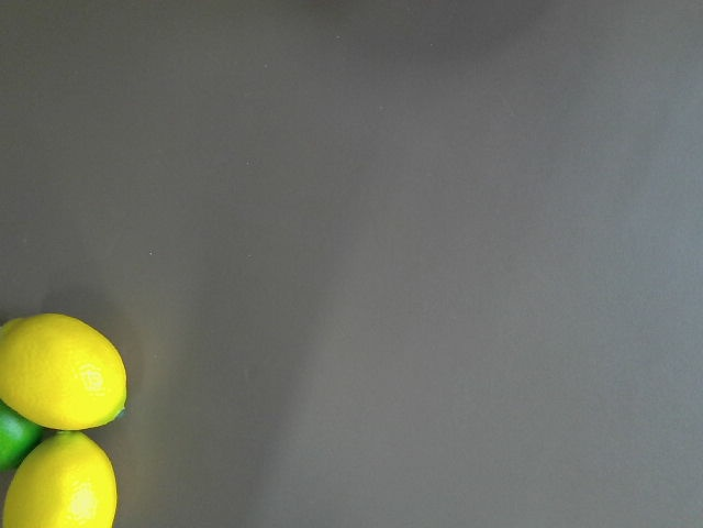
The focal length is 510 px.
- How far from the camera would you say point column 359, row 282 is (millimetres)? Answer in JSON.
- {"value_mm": 357}
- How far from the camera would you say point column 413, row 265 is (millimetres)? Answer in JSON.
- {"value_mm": 355}
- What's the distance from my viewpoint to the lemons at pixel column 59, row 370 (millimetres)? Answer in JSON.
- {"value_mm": 319}
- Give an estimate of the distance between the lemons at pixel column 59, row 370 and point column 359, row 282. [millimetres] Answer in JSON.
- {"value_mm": 200}
